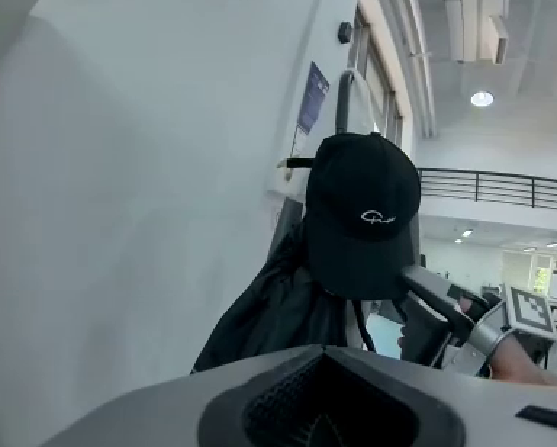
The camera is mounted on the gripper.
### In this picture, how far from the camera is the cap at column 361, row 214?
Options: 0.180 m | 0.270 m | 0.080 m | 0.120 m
0.270 m

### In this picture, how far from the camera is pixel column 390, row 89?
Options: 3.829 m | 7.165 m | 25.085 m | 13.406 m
3.829 m

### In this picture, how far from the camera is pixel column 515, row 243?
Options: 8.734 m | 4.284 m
4.284 m

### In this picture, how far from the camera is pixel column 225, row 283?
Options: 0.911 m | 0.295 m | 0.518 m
0.911 m

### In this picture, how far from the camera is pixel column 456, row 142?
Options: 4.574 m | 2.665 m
4.574 m

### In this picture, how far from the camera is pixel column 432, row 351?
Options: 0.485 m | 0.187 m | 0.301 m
0.187 m

